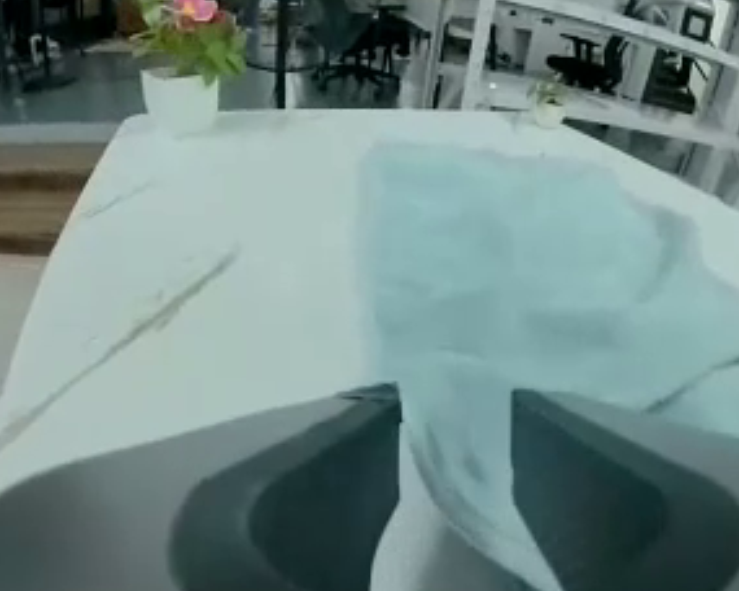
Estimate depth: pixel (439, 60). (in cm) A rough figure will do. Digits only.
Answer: 158
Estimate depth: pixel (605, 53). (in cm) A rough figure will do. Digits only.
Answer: 220
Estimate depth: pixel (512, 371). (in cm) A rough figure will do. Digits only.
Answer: 19
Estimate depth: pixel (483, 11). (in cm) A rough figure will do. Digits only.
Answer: 98
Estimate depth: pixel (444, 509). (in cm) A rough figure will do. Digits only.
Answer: 14
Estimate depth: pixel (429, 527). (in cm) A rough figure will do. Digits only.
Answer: 14
